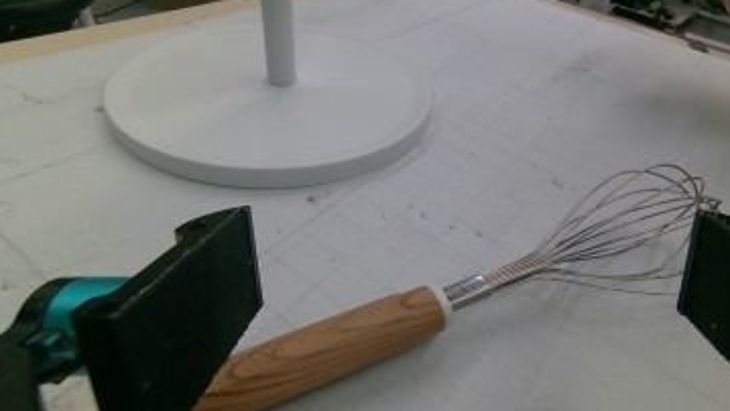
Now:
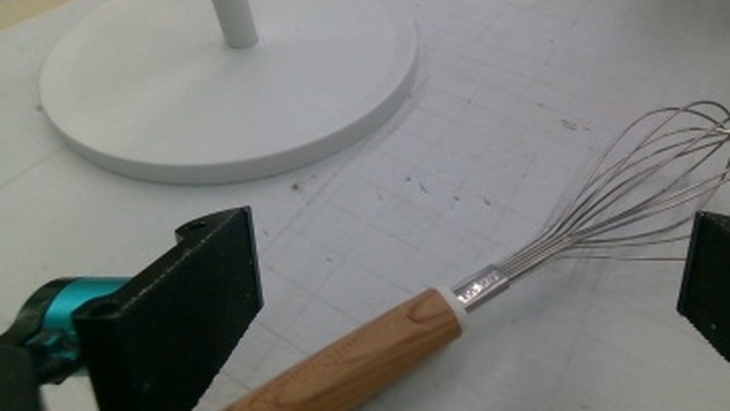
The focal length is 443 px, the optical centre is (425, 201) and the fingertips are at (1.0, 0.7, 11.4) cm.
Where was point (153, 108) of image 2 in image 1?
[197, 120]
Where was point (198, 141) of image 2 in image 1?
[232, 150]
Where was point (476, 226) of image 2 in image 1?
[467, 251]
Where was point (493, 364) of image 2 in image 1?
[470, 362]
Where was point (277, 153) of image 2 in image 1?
[299, 168]
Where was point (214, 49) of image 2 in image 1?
[257, 84]
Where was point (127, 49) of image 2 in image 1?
[182, 74]
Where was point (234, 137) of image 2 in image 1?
[264, 151]
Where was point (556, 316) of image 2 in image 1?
[531, 332]
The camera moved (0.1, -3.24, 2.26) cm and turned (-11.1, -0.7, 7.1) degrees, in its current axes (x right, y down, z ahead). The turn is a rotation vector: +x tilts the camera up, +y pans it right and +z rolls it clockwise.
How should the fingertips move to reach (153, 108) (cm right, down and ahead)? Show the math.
Same point in image 1: (197, 120)
Lens distortion: small
Without the rotation = (197, 120) rotated by (11.1, 0.7, -7.1) degrees = (179, 59)
Parallax in y = 59 - 108 = -49 px
Pixels from centre = 59 - 201 = -142 px
Depth = (focal length * move down - pixels from centre * move ahead) / parallax = (443 * (-3.24) - (-142) * 2.26) / (-49) = (-1435.32 - (-320.92)) / (-49) = -1114.4 / (-49) = 22.7 cm
Right of the camera = (x - centre x) * depth / focal length = (153 - 425) * 22.7 / 443 = -13.9 cm
Down from the camera = (y - centre y) * depth / focal length = (108 - 201) * 22.7 / 443 = -4.8 cm
From the fingertips = (right, down, depth) - fingertips = (-13.9, -4.8, 22.7) - (1.0, 0.7, 11.4) = (-14.9, -5.5, 11.3) cm
Would closing now pinch that exact spot? no
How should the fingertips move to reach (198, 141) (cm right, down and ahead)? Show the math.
Same point in image 1: (232, 150)
Lens distortion: small
Without the rotation = (232, 150) rotated by (11.1, 0.7, -7.1) degrees = (221, 86)
Parallax in y = 86 - 141 = -55 px
Pixels from centre = 86 - 201 = -115 px
Depth = (focal length * move down - pixels from centre * move ahead) / parallax = (443 * (-3.24) - (-115) * 2.26) / (-55) = (-1435.32 - (-259.9)) / (-55) = -1175.42 / (-55) = 21.4 cm
Right of the camera = (x - centre x) * depth / focal length = (198 - 425) * 21.4 / 443 = -11.0 cm
Down from the camera = (y - centre y) * depth / focal length = (141 - 201) * 21.4 / 443 = -2.9 cm
From the fingertips = (right, down, depth) - fingertips = (-11.0, -2.9, 21.4) - (1.0, 0.7, 11.4) = (-12.0, -3.6, 10.0) cm
Would closing now pinch that exact spot? no
